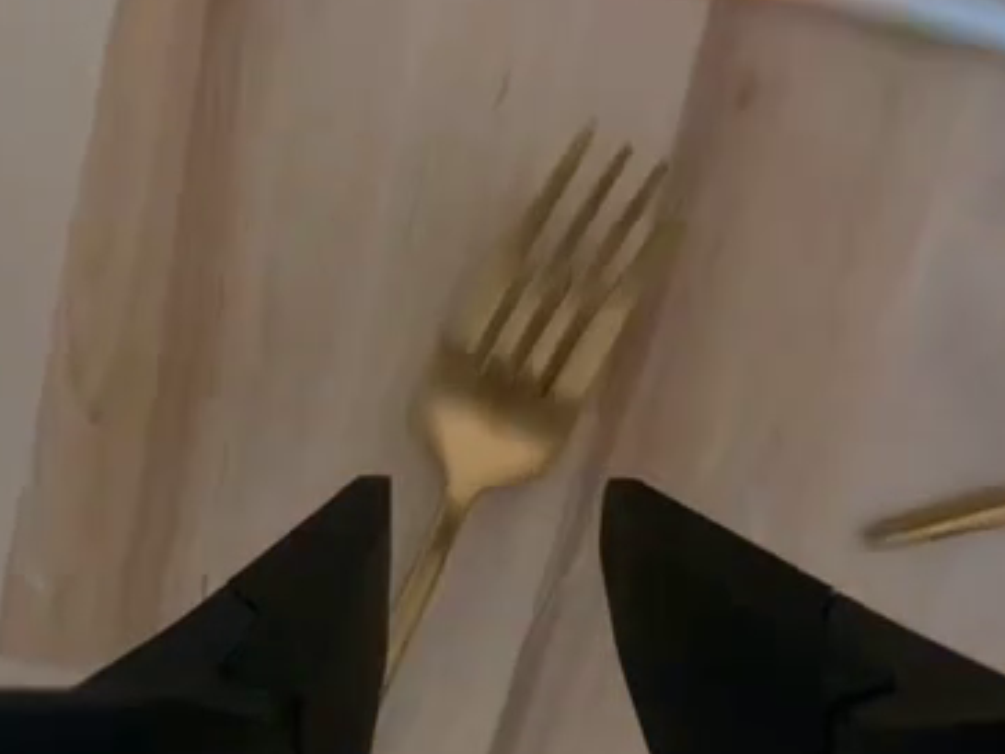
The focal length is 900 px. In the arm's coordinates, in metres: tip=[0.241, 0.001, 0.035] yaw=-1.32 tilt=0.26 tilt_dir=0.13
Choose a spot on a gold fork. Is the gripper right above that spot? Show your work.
Gold fork: at (528, 338)
Spot straight below the gripper: (478, 455)
Offset right in the picture ≈ 0.009 m
Offset up in the picture ≈ 0.020 m
Picture right, in the arm's axes = (cos(yaw), sin(yaw)) = (cos(-1.32), sin(-1.32)) = (0.248, -0.969)
Picture up, in the arm's axes = (-sin(yaw), cos(yaw)) = (0.969, 0.248)
Move = offset right × picture right + offset up × picture up = 0.009 × (0.248, -0.969) + 0.020 × (0.969, 0.248) = (0.022, -0.004) m
Goal = tip + move = (0.241, 0.001) + (0.022, -0.004) = (0.263, -0.003) m
Length of the move = √(0.022² + (-0.004)²) = 0.022 m
Lined up (within 0.02 m)? 0.022 ≥ 0.02, so no
